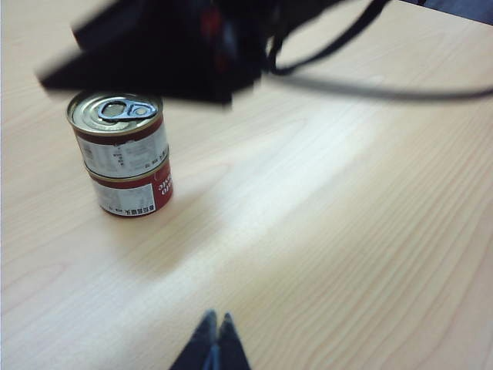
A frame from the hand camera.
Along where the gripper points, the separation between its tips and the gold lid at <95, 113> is 14.3 centimetres.
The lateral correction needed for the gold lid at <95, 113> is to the left.
